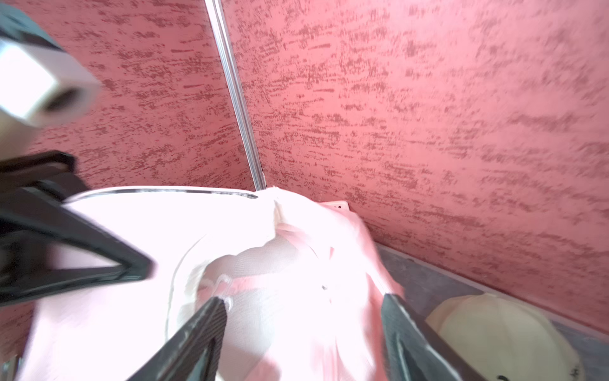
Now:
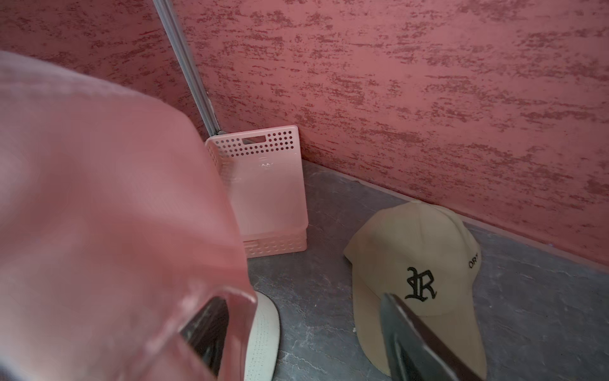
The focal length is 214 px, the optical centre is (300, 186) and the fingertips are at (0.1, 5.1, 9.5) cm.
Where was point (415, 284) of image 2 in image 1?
out of view
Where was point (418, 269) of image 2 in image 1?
[510, 378]
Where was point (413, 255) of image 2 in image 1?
[502, 363]
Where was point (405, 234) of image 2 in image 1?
[487, 333]
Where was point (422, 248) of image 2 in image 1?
[511, 355]
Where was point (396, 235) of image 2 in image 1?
[476, 337]
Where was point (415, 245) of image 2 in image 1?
[502, 351]
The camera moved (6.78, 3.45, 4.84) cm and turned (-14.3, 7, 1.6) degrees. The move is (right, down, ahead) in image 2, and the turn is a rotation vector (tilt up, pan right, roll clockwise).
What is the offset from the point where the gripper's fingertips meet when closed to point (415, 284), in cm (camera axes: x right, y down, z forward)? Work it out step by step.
Match in image 1: out of view, so can't triangulate
Depth by eye ≈ 29.3 cm
Right of the camera ≈ 15.8 cm
Down from the camera ≈ 12.6 cm
Offset = (right, down, depth) - fingertips = (15.8, 12.6, 29.3) - (0.1, 5.1, 9.5) = (15.7, 7.5, 19.8) cm
Is that point where the fingertips would close? no
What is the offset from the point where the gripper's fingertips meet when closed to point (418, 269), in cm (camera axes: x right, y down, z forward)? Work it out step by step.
Match in image 1: (510, 378)
Lens distortion: small, but non-square pixels can throw off triangulation
Depth by eye ≈ 29.4 cm
Right of the camera ≈ 16.2 cm
Down from the camera ≈ 10.7 cm
Offset = (right, down, depth) - fingertips = (16.2, 10.7, 29.4) - (0.1, 5.1, 9.5) = (16.1, 5.6, 19.9) cm
Is that point where the fingertips would close? no
